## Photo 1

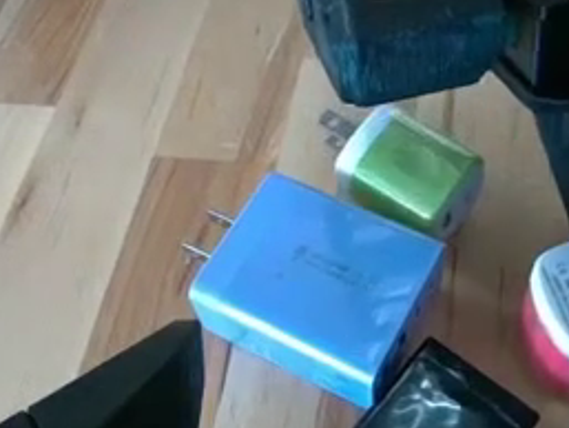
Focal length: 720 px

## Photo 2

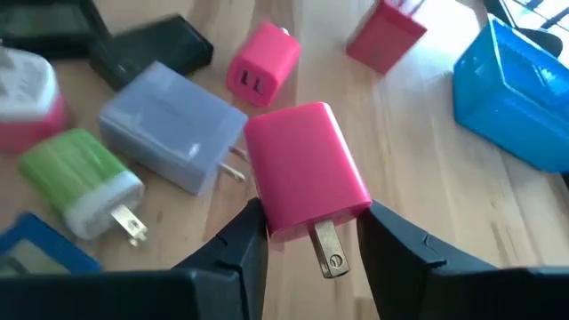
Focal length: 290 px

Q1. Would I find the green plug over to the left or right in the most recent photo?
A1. left

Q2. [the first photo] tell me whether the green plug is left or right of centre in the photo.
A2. right

